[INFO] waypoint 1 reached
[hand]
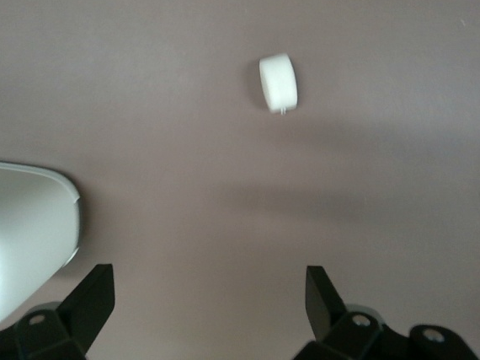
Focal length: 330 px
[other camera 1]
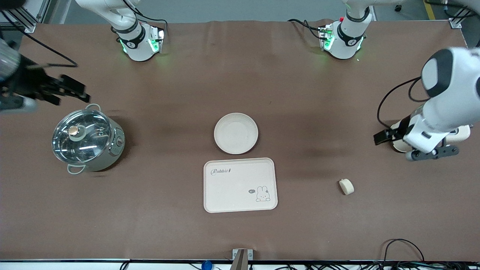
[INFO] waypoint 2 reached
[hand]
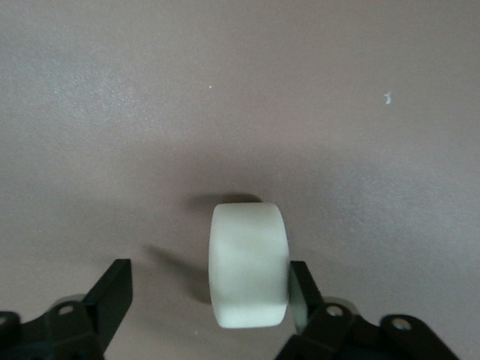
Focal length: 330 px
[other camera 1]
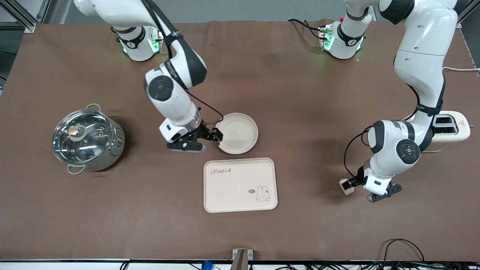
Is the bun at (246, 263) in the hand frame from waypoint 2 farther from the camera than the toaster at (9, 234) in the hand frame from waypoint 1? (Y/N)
N.
